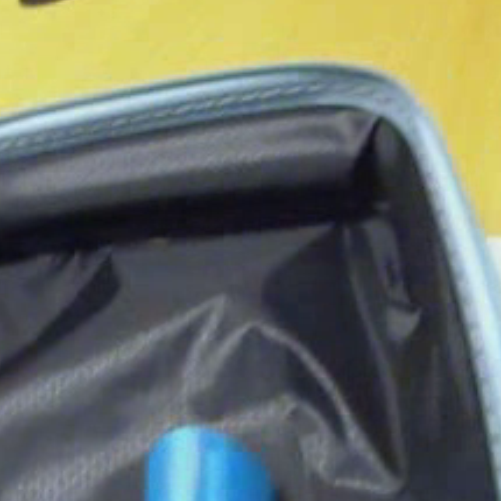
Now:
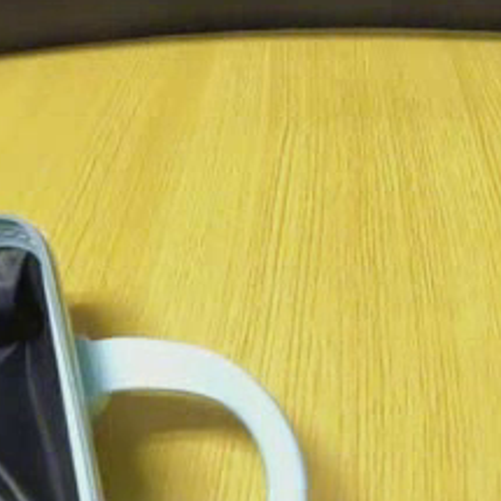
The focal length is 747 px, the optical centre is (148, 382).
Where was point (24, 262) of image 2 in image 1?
[374, 127]
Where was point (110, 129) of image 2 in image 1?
[419, 16]
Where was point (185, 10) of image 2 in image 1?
out of view
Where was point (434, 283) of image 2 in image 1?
out of view
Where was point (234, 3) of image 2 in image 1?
out of view
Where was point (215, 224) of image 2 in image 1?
out of view
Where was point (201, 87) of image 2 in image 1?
out of view
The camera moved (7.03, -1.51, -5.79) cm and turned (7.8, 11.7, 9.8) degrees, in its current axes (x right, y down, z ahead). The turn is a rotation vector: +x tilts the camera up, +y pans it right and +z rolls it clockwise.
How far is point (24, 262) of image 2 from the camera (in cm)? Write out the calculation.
In image 1: (374, 127)
Lens distortion: too large to triangulate
Estimated depth: about 32.9 cm
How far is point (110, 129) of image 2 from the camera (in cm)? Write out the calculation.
In image 1: (419, 16)
Lens distortion: too large to triangulate
Estimated depth: about 51.6 cm
